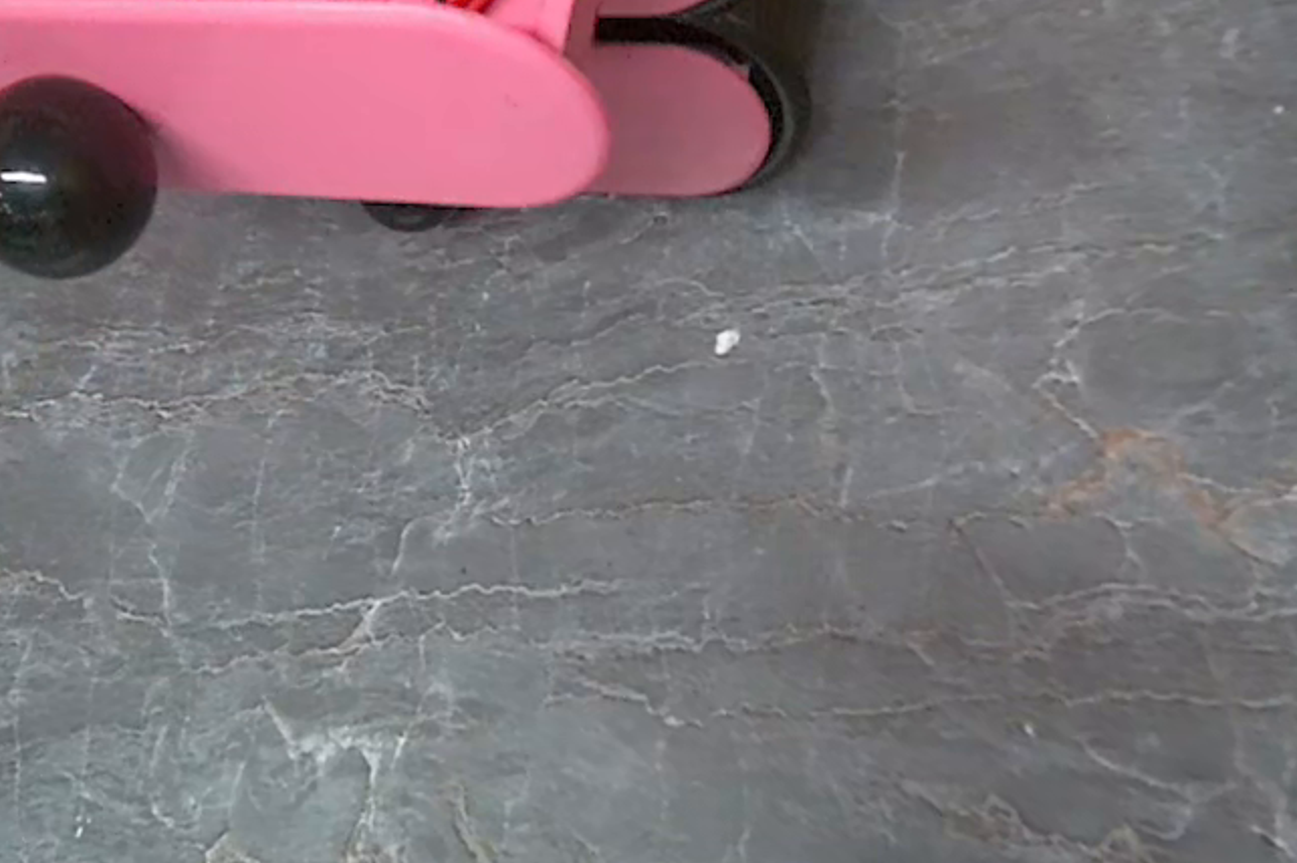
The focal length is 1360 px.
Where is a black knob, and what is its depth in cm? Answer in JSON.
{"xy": [61, 176], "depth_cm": 20.9}
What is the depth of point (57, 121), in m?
0.210
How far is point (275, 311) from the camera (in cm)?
37.5
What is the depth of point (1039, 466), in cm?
30.5
